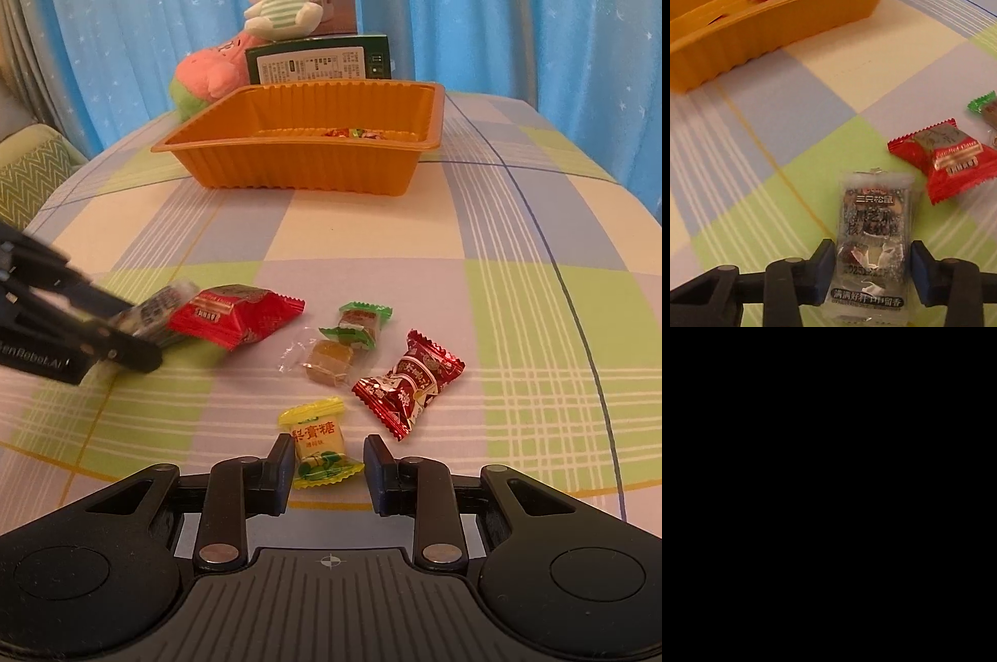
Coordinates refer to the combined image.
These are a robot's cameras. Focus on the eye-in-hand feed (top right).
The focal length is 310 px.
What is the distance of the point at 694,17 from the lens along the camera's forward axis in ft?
1.070

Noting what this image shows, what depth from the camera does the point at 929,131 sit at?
17.9cm

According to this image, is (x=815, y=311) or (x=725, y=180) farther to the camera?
(x=725, y=180)

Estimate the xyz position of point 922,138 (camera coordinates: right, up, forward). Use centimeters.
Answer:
(5.2, 1.5, 17.5)

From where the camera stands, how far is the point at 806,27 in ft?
0.868

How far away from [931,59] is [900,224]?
6.63 inches

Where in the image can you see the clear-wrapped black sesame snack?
(870,242)

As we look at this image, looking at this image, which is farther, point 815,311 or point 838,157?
point 838,157

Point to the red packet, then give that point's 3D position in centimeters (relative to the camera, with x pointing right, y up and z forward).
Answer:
(950, 162), at (6.1, 0.1, 15.4)

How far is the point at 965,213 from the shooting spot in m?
0.174

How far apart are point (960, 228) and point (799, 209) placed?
0.099 m

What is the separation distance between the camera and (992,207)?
0.174 meters

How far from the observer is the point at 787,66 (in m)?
0.260

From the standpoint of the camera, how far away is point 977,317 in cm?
6.2

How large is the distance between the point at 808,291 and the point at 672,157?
18.0 cm

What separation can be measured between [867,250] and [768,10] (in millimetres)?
182

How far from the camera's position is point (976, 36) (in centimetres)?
26.7

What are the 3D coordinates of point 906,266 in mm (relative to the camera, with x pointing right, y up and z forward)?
(33, -49, 136)
